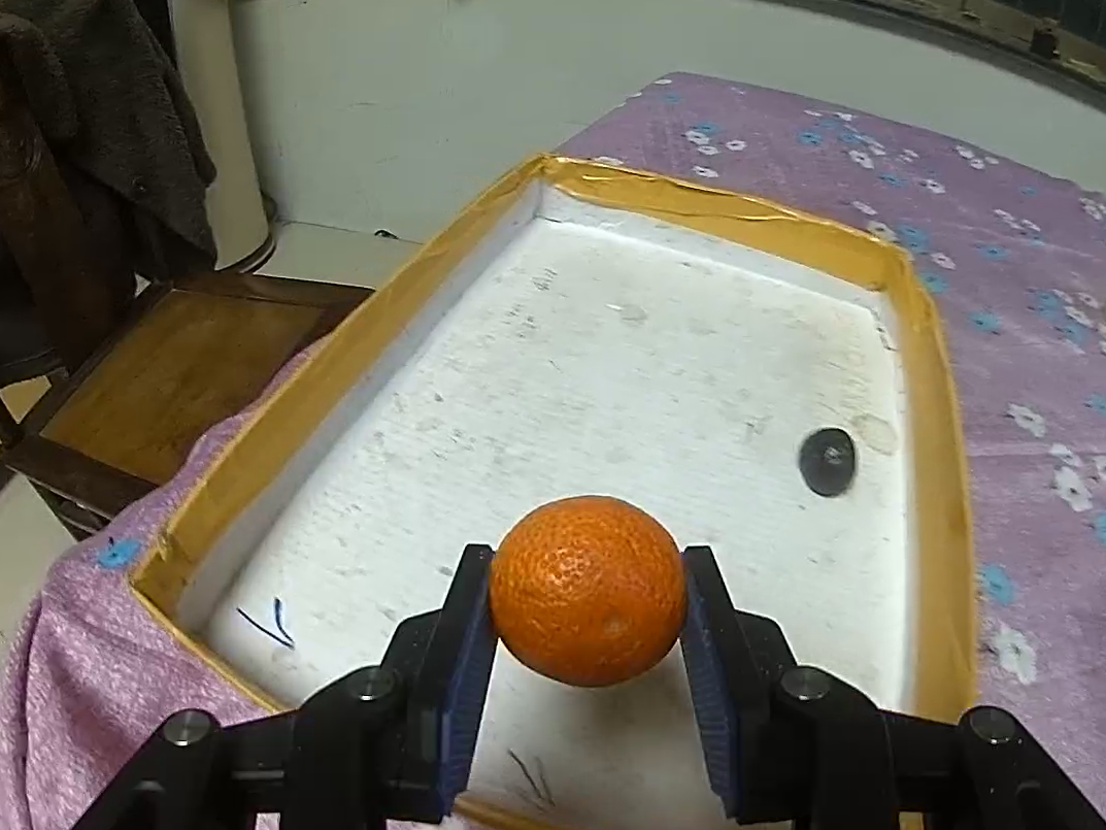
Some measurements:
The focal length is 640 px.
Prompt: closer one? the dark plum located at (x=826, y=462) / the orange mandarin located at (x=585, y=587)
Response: I'd say the orange mandarin.

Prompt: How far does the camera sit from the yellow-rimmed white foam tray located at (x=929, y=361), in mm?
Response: 253 mm from the camera.

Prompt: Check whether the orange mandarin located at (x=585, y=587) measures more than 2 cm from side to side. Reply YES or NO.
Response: YES.

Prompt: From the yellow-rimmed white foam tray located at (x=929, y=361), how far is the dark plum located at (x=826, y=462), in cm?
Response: Approximately 7.9 cm.

